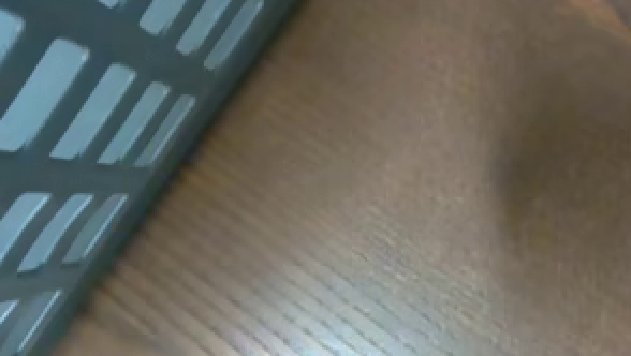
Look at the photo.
**Question:** What's the extra depth of the spot at x=587, y=221 beyond the spot at x=46, y=191? [mm] A rough figure will do. Return JSON.
**Answer:** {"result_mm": 55}

**Question:** Distance to the spot at x=245, y=157 exceeds distance to the spot at x=174, y=131 by how much? [mm] A rough figure will do. Return JSON.
**Answer:** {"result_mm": 40}

**Question:** Distance between the spot at x=587, y=221 and the spot at x=419, y=230 please
[mm] A rough figure will do. Return JSON.
**Answer:** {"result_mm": 60}

**Question:** The spot at x=74, y=322: less than 430 mm from camera? Return JSON.
**Answer:** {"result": true}

